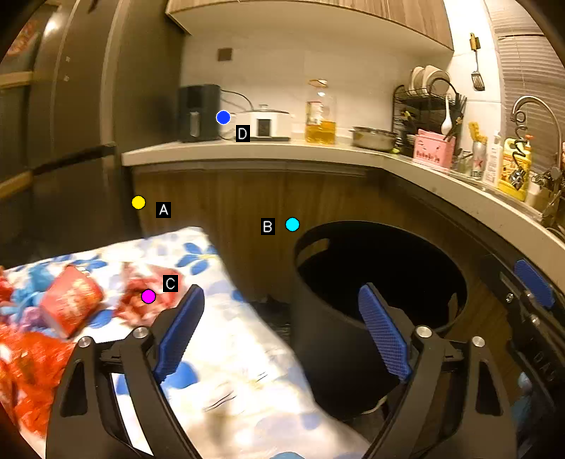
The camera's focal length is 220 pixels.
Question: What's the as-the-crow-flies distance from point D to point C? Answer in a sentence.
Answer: Point D and point C sit about 1.152 m from each other.

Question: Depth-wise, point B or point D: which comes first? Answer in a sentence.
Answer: Measured from the camera, the closer of point B and point D is point B.

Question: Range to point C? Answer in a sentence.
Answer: In this image, the depth of point C is roughly 0.203 m.

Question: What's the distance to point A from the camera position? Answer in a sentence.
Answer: The camera is separated from point A by 0.758 m.

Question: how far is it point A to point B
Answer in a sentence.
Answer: Taking depth into account, point A and point B are 0.639 m apart.

